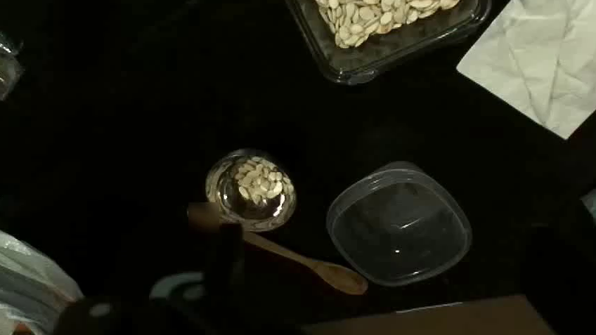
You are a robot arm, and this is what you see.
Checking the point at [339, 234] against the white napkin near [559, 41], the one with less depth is the white napkin near [559, 41].
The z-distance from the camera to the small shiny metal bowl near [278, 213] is twenty-seven inches.
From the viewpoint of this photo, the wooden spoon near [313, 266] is thirty-one inches away.
